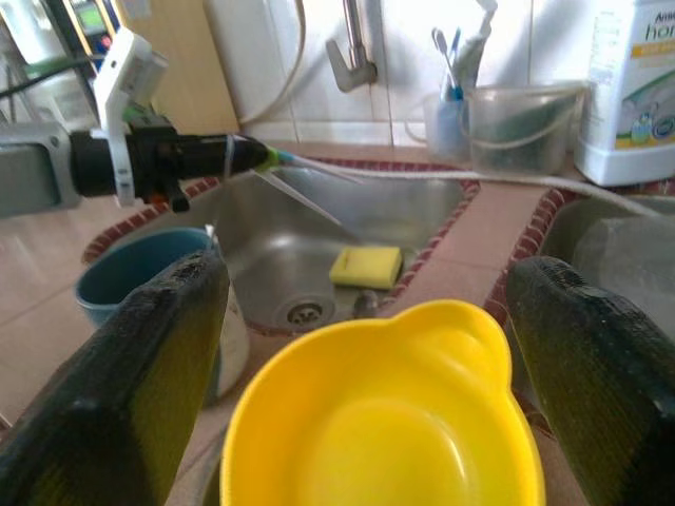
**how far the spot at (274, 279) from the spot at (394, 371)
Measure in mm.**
Approximately 509 mm

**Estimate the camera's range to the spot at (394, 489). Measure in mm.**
Approximately 172 mm

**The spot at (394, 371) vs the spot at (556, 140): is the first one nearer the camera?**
Yes

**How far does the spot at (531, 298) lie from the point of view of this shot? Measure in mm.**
Approximately 88 mm

